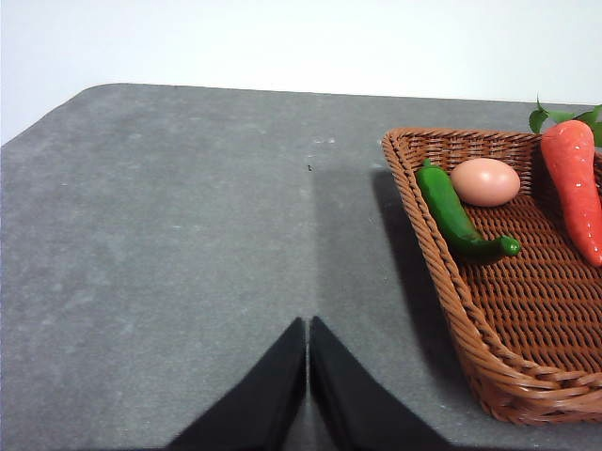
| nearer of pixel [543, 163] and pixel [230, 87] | pixel [543, 163] |
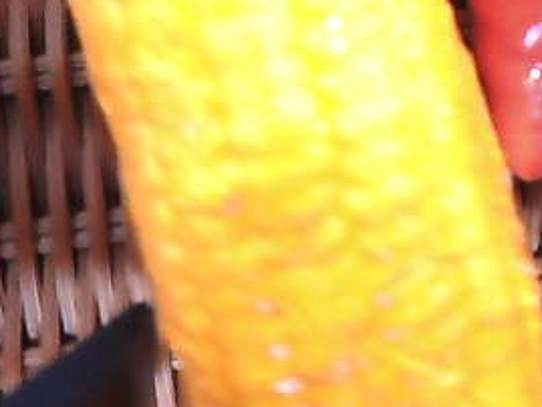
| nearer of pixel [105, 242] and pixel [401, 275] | pixel [401, 275] |
